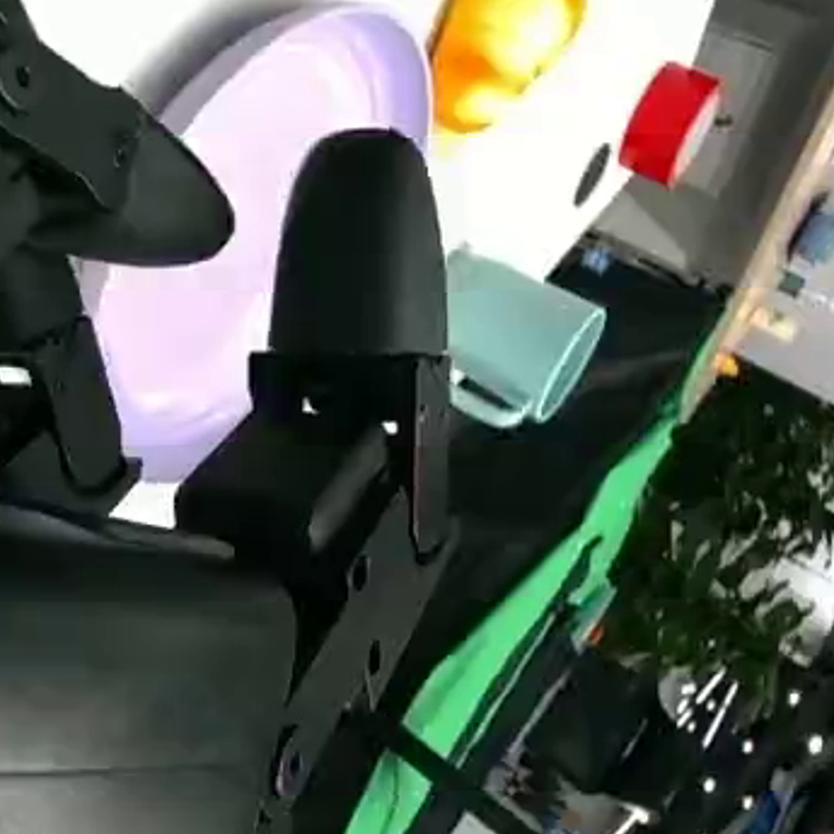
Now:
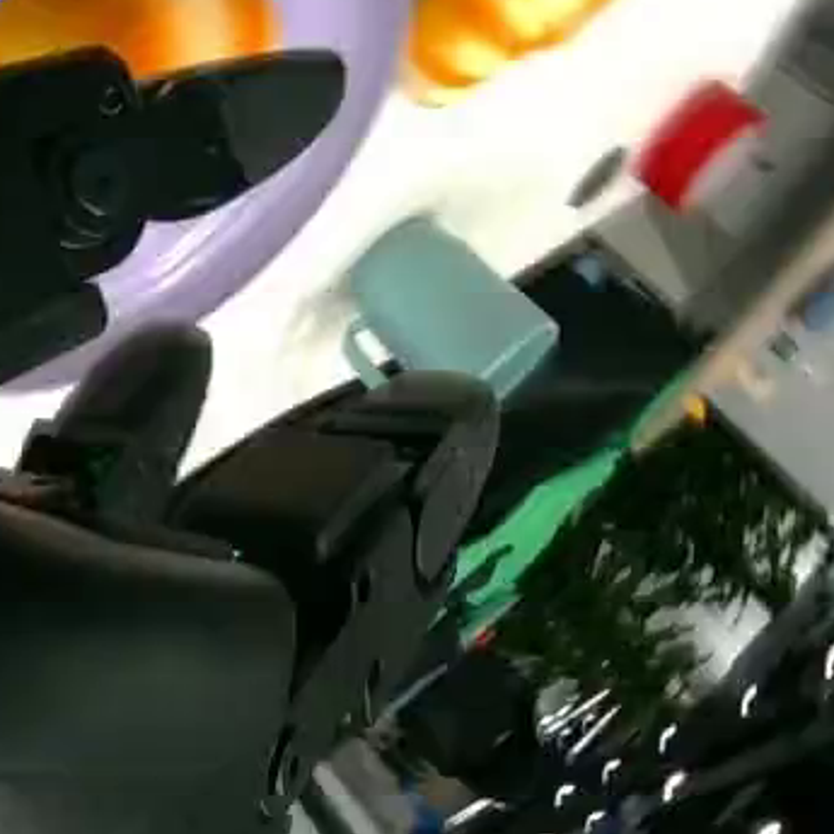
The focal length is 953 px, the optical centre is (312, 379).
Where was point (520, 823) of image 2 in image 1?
[672, 832]
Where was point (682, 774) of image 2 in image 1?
[820, 736]
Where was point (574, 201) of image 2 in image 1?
[577, 201]
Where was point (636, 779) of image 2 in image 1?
[776, 754]
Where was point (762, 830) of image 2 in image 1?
out of view
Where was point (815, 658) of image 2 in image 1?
out of view
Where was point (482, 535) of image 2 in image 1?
[574, 529]
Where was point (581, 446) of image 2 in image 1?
[639, 423]
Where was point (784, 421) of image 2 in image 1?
[815, 356]
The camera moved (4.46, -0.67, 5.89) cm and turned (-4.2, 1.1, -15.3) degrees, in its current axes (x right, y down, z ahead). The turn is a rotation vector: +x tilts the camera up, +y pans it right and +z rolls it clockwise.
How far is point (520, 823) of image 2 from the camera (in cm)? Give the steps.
In image 1: (672, 832)
Lens distortion: small
Corrected for the turn = (672, 832) rotated by (4.2, -1.1, 15.3) degrees = (522, 820)
Disparity in y = 820 − 823 = -3 px, too small to triangulate
Depth by eye ≈ 478.8 cm
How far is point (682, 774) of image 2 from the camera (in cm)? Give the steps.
In image 1: (820, 736)
Lens distortion: small
Corrected for the turn = (820, 736) rotated by (4.2, -1.1, 15.3) degrees = (684, 770)
Disparity in y = 770 − 774 = -4 px, too small to triangulate
Depth by eye ≈ 497.1 cm
